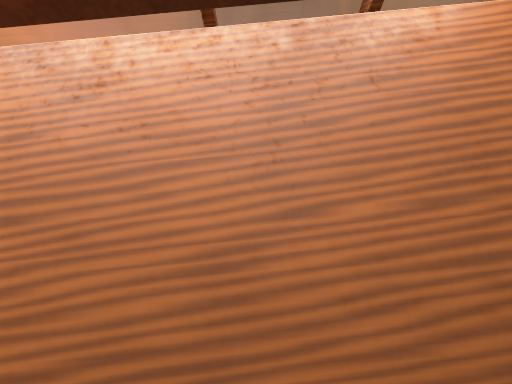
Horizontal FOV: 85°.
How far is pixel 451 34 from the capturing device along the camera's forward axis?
1.27 metres

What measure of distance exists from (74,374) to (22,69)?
1267 millimetres

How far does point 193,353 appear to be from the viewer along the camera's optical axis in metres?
0.83

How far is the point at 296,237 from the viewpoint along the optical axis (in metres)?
0.95

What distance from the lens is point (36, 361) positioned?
836 mm

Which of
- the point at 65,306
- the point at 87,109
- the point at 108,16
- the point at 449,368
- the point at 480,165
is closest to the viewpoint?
the point at 449,368

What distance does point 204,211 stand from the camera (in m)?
0.99

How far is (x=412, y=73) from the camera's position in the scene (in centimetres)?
119.1

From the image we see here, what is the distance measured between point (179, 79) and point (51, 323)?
1.00m

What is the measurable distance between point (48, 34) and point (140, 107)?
71.41 inches

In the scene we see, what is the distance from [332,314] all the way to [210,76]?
1033mm

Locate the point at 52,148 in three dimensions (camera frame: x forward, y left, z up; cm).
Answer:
(110.1, 79.5, 17.0)

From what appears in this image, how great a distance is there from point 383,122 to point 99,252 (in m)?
1.14

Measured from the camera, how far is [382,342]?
831 mm

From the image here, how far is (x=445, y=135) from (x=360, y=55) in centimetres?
49.2

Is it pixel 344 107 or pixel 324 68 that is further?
pixel 324 68

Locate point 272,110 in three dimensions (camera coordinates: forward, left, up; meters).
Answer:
(1.140, -0.067, 0.330)

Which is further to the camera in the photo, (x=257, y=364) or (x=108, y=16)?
(x=108, y=16)

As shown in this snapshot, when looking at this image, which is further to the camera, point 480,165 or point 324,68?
point 324,68

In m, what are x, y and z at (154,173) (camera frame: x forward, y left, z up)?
(1.051, 0.379, 0.069)

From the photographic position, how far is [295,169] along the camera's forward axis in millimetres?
1042

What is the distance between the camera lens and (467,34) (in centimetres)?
126.3

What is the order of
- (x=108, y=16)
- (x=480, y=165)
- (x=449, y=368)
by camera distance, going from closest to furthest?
1. (x=449, y=368)
2. (x=480, y=165)
3. (x=108, y=16)
